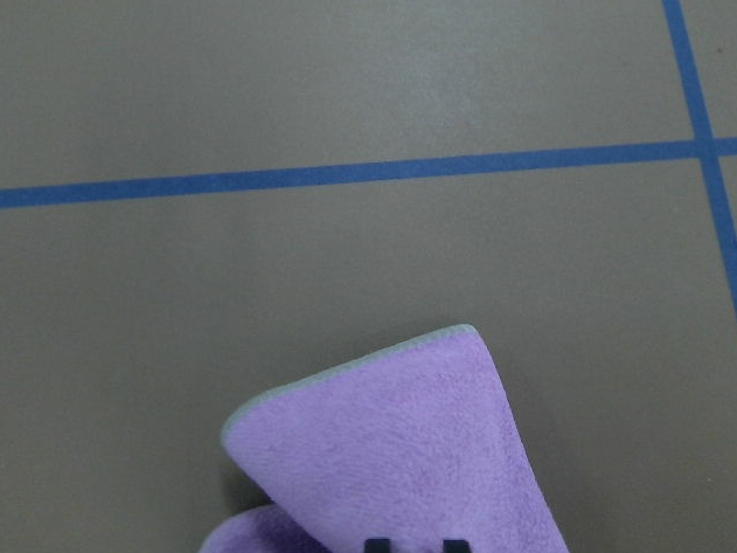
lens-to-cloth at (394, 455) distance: 0.192 meters
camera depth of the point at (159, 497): 0.241 meters
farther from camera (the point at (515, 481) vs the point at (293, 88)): the point at (293, 88)
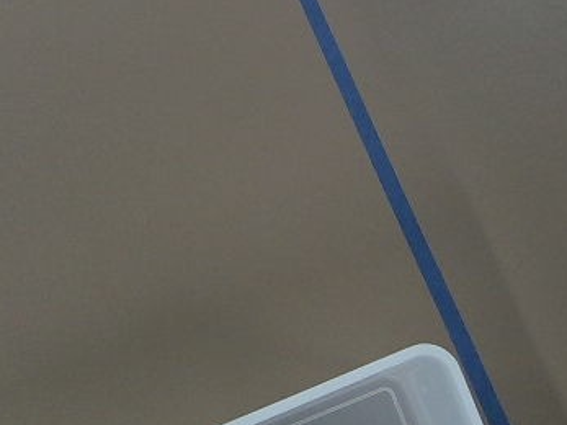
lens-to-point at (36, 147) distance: 0.440 meters
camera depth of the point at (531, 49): 0.449 meters
